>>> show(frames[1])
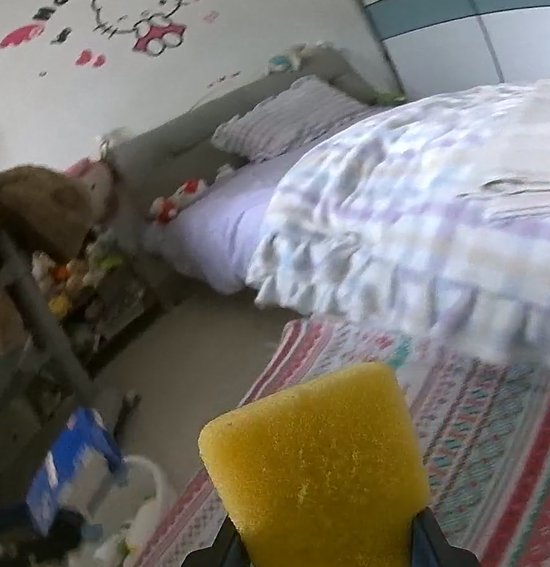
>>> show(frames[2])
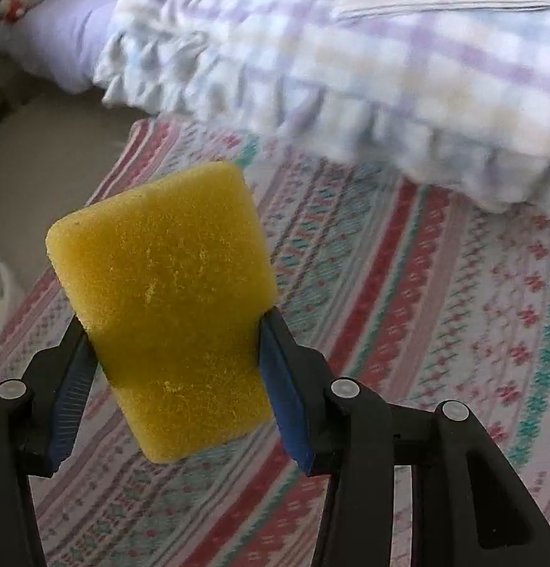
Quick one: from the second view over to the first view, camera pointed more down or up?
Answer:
up
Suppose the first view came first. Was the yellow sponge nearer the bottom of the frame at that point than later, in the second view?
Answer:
yes
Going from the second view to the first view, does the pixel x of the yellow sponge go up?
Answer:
yes
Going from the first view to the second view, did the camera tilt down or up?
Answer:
down
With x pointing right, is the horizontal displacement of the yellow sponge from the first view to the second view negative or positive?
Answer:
negative
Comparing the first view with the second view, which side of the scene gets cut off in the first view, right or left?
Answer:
right
